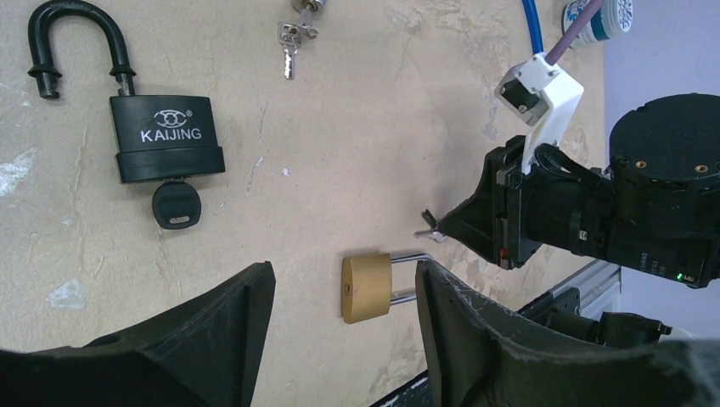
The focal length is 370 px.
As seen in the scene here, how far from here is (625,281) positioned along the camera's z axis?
2.327 ft

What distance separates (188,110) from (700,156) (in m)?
0.275

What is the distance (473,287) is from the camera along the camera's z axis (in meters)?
0.437

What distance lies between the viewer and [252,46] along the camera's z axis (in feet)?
0.848

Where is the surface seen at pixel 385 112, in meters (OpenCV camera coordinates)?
(0.019, -0.087, 0.337)

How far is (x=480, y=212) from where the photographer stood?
1.010 feet

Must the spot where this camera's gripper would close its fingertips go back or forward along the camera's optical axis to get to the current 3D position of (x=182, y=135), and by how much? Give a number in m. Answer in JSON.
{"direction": "forward", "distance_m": 0.062}

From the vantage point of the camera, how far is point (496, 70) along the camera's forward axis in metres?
0.438

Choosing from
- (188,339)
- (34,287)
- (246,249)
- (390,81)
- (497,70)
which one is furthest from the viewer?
(497,70)

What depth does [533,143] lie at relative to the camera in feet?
0.836

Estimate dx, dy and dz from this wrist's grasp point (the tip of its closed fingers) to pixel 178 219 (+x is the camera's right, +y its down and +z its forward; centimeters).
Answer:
(-10.7, -1.7, 7.5)

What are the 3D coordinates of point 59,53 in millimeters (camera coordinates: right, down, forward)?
(-166, -83, 196)

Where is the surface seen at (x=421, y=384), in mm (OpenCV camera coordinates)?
(59, 188, 384)

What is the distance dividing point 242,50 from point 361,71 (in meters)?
0.104

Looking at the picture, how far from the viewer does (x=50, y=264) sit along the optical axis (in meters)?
0.198

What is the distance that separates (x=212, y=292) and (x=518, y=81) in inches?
9.05

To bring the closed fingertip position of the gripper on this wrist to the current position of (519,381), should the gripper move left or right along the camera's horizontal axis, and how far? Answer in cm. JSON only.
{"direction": "right", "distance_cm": 3.2}

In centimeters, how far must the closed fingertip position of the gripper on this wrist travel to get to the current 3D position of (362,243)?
18.1

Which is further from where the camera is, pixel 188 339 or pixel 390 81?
pixel 390 81

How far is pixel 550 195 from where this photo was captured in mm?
265

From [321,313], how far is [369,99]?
191 mm

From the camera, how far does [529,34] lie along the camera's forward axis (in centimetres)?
47.9

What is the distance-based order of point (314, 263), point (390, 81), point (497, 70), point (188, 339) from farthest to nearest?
point (497, 70) > point (390, 81) > point (314, 263) > point (188, 339)

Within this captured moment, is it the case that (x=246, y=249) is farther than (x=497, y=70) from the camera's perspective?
No

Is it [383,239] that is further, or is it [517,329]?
[383,239]

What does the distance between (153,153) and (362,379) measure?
0.861 feet

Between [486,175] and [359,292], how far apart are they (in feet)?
0.463
